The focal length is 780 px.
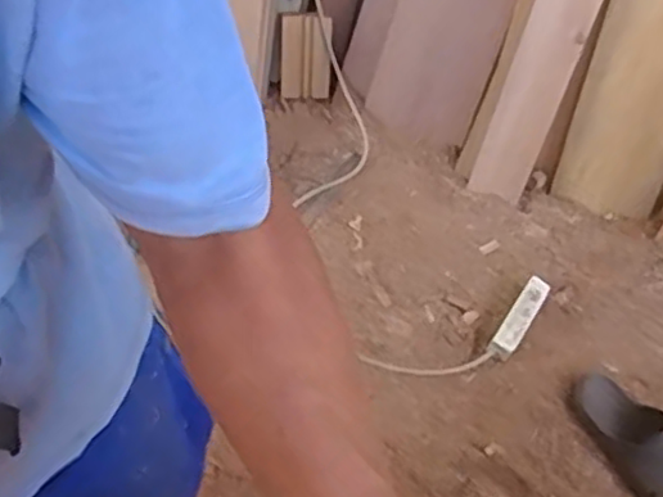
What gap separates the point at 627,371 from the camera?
4.597ft

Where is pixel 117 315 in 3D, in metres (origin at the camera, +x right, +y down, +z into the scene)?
(-0.158, 0.049, 0.583)

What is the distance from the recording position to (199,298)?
1.243 feet

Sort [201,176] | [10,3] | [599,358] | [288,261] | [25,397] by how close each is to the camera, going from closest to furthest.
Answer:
[10,3]
[201,176]
[288,261]
[25,397]
[599,358]

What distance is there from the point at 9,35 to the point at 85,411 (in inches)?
14.93

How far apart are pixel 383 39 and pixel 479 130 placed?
0.906 feet

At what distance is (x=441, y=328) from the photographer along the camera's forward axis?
1385 millimetres

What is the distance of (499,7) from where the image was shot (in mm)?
1425

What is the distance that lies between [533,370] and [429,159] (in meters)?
0.475

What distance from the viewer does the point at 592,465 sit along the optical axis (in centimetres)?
130.1

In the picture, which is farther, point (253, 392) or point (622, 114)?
point (622, 114)

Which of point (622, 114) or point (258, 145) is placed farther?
point (622, 114)

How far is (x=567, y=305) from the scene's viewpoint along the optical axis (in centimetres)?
144.3

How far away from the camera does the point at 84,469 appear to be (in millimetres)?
642

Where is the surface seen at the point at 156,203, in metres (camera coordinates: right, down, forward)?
(-0.078, -0.020, 0.345)

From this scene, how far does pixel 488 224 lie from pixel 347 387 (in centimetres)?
117.1

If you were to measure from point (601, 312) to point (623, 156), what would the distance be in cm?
31.1

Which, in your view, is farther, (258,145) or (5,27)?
(258,145)

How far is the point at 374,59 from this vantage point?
1.599 m

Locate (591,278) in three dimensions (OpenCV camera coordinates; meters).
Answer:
(0.488, 0.053, 1.471)

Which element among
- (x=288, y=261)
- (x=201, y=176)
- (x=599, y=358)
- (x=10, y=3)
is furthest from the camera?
(x=599, y=358)

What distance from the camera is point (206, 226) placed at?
36.6cm

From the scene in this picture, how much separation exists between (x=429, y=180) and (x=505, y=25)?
0.334m
